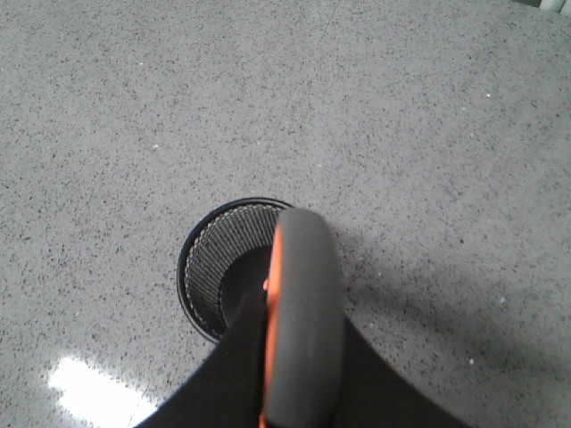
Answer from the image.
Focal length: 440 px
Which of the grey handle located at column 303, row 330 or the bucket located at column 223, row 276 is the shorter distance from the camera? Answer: That would be the grey handle.
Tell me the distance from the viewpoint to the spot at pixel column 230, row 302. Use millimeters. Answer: The depth is 327 millimeters.
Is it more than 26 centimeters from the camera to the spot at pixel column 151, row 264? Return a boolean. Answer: true
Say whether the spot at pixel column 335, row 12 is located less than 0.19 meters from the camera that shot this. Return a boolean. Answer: false
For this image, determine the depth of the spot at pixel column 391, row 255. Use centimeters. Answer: Estimated at 34.4 centimeters.
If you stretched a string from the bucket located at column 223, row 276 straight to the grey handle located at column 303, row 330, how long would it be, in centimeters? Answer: approx 26.3 centimeters
